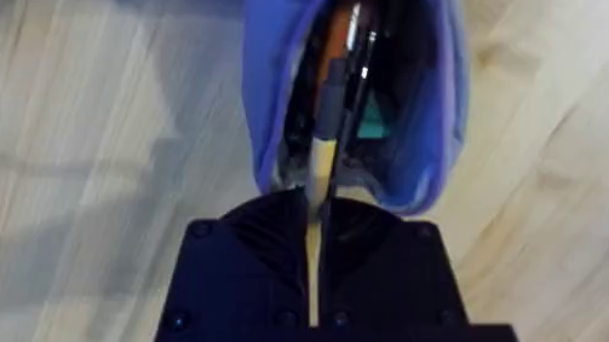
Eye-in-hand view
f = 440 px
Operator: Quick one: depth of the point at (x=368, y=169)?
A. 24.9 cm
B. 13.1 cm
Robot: A.
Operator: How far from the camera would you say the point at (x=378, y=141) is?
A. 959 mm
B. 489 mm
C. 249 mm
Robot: C.
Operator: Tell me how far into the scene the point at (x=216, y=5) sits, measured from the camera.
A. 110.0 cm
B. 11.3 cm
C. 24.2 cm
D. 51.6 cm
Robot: C.
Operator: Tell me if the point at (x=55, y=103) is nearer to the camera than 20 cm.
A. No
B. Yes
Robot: A.
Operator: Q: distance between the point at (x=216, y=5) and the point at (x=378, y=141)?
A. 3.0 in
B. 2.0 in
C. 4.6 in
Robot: C.
